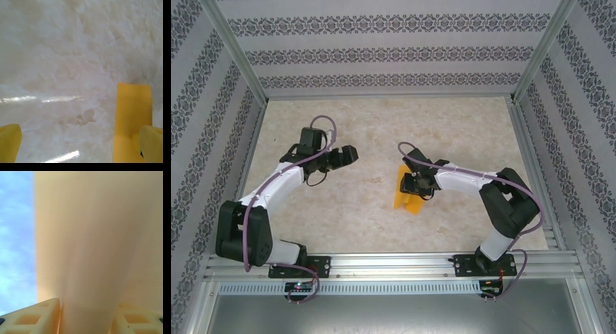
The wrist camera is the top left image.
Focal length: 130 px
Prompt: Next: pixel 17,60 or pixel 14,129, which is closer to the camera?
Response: pixel 14,129

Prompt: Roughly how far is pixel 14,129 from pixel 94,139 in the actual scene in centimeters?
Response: around 20.0 centimetres

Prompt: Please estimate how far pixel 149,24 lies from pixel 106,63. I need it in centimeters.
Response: around 22.3 centimetres

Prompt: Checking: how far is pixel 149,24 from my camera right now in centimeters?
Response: around 39.3 centimetres

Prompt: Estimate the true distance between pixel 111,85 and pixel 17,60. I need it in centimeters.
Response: around 19.0 centimetres

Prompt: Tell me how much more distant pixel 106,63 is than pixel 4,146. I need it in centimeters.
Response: around 21.0 centimetres

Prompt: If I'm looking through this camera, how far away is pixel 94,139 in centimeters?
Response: around 25.5 centimetres

